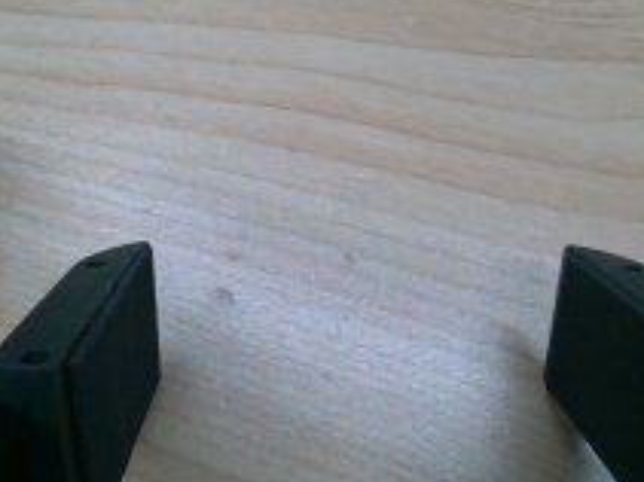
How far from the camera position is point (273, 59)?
0.464 feet

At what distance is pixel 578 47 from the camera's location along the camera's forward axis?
146 mm

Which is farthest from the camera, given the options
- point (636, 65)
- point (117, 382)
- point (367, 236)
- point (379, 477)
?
point (636, 65)

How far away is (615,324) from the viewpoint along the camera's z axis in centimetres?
8.0

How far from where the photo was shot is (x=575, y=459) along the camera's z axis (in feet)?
0.33

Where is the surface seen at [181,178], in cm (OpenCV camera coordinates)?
(-2.7, -1.2, 12.6)

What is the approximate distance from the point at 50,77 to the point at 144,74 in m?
0.02

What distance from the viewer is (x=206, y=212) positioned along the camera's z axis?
0.400 ft

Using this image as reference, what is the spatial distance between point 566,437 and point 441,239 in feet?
0.13

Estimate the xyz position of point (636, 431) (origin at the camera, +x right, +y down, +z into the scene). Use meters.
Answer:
(0.036, 0.022, 0.076)

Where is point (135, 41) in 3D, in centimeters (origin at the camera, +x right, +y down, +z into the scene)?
(-4.0, -4.3, 14.3)

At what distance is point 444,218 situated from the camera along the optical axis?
123mm

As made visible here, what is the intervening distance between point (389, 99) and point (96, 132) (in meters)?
0.06

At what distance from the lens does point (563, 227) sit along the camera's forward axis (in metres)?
0.12

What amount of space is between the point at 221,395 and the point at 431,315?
0.124 feet

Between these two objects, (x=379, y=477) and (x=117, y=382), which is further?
(x=379, y=477)

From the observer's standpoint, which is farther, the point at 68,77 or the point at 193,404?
the point at 68,77

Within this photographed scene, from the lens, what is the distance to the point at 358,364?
0.11m

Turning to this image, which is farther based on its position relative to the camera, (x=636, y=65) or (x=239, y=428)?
(x=636, y=65)

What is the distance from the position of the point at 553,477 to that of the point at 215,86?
0.10m

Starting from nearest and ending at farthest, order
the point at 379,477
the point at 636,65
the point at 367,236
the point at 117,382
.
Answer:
the point at 117,382 < the point at 379,477 < the point at 367,236 < the point at 636,65

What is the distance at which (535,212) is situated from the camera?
4.89 inches

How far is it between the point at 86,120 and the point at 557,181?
0.303 ft
